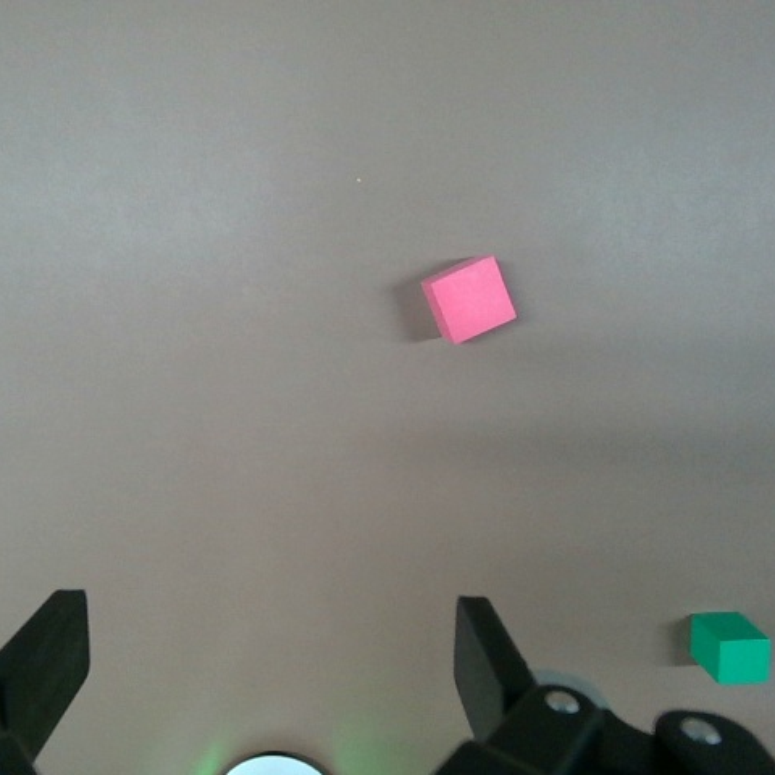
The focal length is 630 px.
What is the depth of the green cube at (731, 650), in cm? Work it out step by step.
True size: about 7.1 cm
Edges: (731, 612), (731, 683)
Size in the image = 683 - 612 = 71 px
Distance = focal length * true size / size in the image = 630 * 7.1 / 71 = 63.0 cm
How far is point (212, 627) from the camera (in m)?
0.685
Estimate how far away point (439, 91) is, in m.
0.569
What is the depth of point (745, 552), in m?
0.651
